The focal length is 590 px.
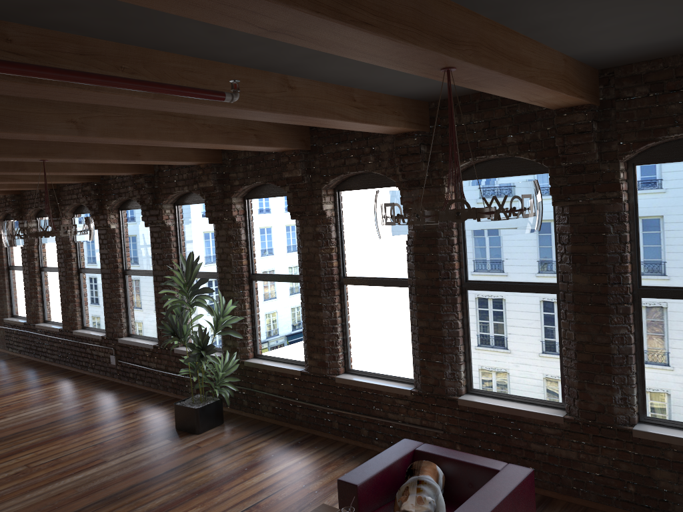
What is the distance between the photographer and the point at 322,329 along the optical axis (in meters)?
6.40

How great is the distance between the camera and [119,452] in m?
6.38

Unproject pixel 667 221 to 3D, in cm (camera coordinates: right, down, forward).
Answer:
(242, -5, 439)

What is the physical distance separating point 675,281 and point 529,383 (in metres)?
1.47

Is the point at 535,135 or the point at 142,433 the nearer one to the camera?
the point at 535,135

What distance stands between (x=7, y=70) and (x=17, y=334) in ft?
36.7

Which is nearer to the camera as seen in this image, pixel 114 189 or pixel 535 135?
pixel 535 135

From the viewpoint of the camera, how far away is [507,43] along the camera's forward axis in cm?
316

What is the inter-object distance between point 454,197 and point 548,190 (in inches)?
107

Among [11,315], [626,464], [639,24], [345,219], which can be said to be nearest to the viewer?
[639,24]

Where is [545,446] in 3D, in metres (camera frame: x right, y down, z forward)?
(1.69, 1.80, 4.88)

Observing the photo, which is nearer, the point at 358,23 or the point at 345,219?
the point at 358,23

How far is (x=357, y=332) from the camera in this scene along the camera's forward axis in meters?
6.31

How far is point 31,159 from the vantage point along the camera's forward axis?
5.60 metres

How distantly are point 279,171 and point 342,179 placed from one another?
816 millimetres

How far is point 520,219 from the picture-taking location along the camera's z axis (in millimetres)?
2573

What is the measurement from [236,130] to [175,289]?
3.51 m

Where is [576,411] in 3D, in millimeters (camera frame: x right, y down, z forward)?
(1878, 1462, 4719)

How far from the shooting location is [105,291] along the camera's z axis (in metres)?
9.29

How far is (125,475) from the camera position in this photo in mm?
5782

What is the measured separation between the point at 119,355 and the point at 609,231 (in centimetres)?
744

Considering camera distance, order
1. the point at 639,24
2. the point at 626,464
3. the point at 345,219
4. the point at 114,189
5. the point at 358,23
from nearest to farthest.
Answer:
the point at 358,23, the point at 639,24, the point at 626,464, the point at 345,219, the point at 114,189

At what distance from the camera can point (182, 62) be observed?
3.31m
